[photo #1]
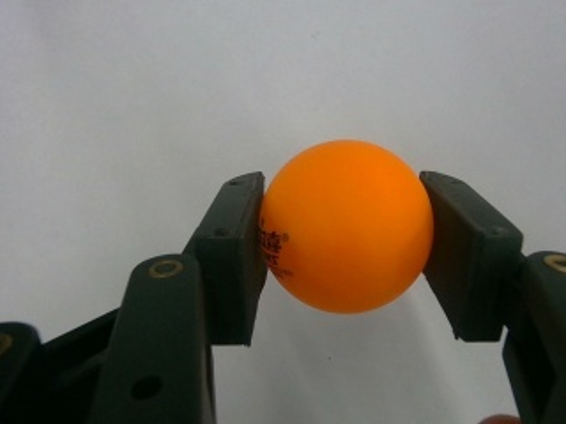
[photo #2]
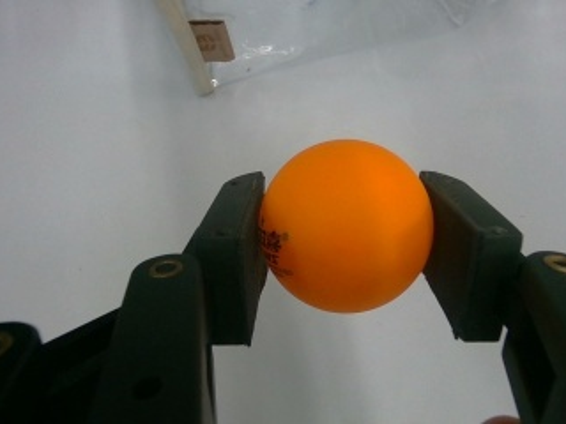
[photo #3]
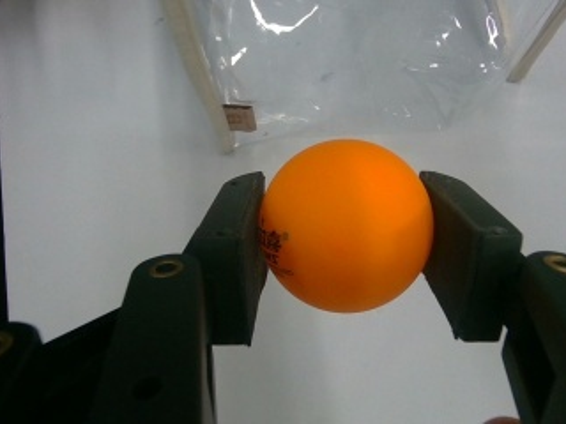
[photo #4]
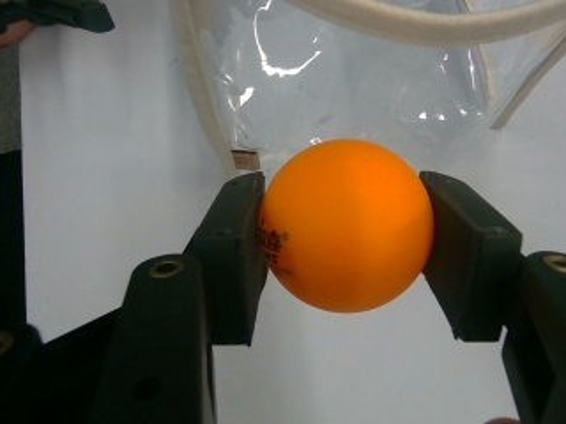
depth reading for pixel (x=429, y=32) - 9.6 cm
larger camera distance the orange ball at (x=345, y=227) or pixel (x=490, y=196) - pixel (x=490, y=196)
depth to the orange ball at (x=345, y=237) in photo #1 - 8.2 cm
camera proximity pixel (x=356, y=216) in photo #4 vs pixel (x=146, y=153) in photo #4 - pixel (x=356, y=216) in photo #4
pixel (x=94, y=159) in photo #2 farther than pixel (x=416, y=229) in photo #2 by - 16.5 cm
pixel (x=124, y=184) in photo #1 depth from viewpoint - 17.7 cm
